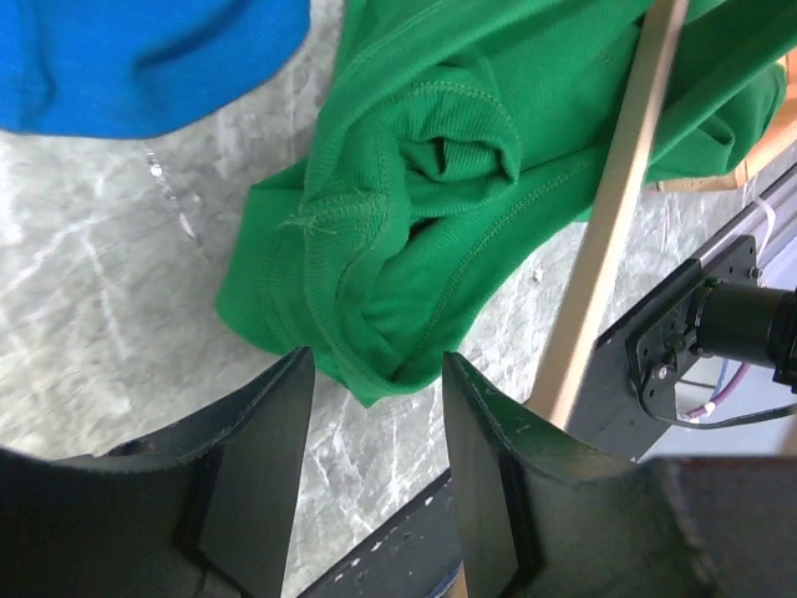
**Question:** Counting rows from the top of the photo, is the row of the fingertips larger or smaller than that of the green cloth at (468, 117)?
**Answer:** The row number is larger for the fingertips.

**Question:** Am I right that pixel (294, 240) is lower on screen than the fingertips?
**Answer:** No.

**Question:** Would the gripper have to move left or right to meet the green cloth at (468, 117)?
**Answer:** Pretty sure it's right.

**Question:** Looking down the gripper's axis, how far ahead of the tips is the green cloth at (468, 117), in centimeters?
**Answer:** 8.2 centimeters in the pointing direction.

